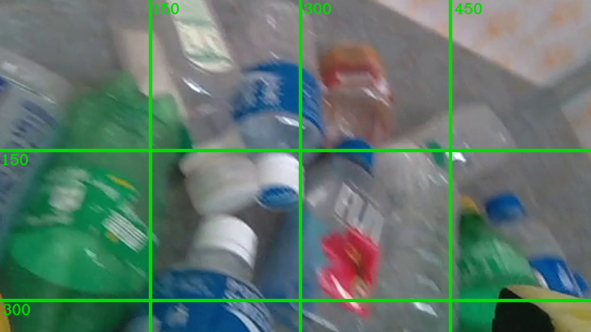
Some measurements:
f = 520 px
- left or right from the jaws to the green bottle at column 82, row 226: Left
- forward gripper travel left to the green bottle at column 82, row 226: 98 millimetres
